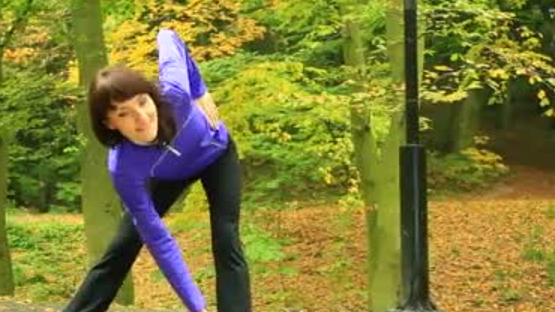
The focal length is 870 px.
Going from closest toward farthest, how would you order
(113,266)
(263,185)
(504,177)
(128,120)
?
1. (128,120)
2. (113,266)
3. (263,185)
4. (504,177)

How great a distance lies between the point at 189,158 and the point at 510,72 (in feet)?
18.8

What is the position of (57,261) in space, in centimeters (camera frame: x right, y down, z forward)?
(-456, 219, 1788)

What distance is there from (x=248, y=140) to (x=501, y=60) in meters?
3.41

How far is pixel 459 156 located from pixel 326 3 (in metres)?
10.3

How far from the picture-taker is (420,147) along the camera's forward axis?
7.18 meters

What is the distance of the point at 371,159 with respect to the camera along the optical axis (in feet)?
36.5

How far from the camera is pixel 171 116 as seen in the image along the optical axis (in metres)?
3.84

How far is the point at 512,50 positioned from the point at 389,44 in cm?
177

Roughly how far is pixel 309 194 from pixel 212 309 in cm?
805

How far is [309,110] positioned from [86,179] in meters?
2.78

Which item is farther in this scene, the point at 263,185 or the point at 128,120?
the point at 263,185

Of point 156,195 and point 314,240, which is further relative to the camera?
point 314,240

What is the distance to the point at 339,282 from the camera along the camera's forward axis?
14.8 metres

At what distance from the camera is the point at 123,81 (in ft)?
11.9

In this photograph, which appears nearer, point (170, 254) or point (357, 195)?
point (170, 254)

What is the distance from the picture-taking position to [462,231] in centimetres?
1594

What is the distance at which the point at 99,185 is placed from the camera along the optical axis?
1028 centimetres

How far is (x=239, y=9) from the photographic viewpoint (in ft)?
39.8

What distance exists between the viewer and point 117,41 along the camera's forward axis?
1229cm

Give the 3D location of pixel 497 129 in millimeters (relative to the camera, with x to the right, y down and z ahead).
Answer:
(7051, -843, 28054)

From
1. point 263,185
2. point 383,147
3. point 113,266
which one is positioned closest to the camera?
point 113,266

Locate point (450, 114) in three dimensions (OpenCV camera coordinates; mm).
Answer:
(4358, -1038, 21966)
